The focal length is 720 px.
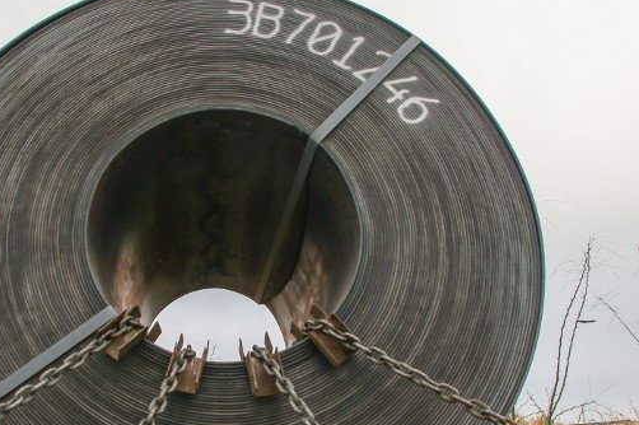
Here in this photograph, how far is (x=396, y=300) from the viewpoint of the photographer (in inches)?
81.0

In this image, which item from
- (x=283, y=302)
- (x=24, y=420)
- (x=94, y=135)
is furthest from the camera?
(x=283, y=302)

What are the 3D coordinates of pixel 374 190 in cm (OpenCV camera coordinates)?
(16, -6, 218)

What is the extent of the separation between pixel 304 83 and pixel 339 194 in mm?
360

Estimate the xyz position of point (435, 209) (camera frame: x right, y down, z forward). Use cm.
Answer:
(34, 0, 221)

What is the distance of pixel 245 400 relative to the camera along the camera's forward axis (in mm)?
1865

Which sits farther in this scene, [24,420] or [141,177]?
[141,177]

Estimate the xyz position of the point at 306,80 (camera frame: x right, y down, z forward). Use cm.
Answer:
(-5, -40, 230)

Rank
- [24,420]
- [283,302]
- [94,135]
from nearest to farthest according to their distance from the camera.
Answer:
[24,420]
[94,135]
[283,302]

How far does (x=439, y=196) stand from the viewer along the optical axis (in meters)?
2.23

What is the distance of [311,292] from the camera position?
2.71 metres

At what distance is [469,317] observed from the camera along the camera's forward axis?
2120mm

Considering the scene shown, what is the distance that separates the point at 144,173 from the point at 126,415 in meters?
0.82

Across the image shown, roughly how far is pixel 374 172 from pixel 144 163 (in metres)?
0.71

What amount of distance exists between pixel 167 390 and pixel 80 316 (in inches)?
14.7

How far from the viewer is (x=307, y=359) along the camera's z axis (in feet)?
6.31

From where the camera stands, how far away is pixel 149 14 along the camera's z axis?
2268 millimetres

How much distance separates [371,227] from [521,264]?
468 millimetres

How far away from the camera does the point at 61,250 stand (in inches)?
75.8

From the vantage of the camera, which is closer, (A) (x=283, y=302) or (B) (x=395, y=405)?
(B) (x=395, y=405)

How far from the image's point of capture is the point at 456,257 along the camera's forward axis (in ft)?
7.11

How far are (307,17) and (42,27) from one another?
83cm

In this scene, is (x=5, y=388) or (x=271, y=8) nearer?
(x=5, y=388)
